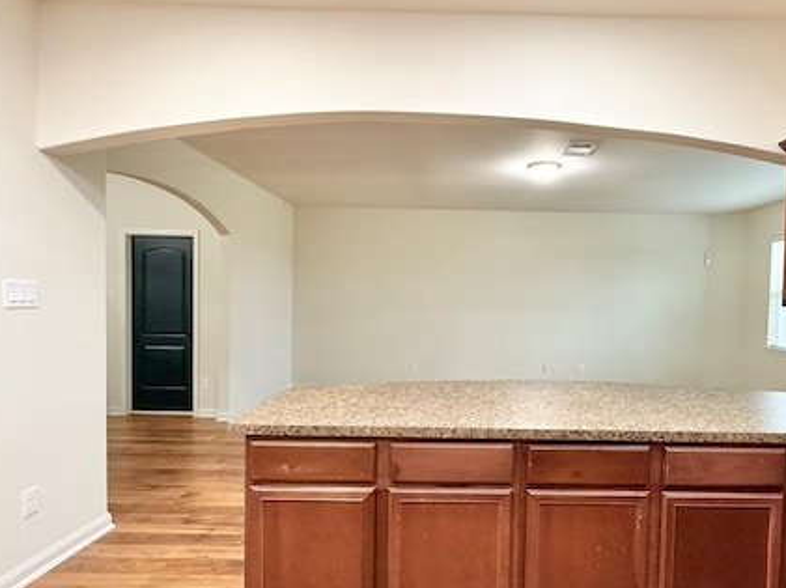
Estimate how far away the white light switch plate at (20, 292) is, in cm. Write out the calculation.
Opposite edges: (2, 294), (38, 294)
Physical size ≈ 16.1 cm
Size in pixels = 38 - 2 = 36 px
Focal length ≈ 570 px
Distance = focal length × physical size / size in pixels = 570 × 16.1 / 36 = 254.9 cm
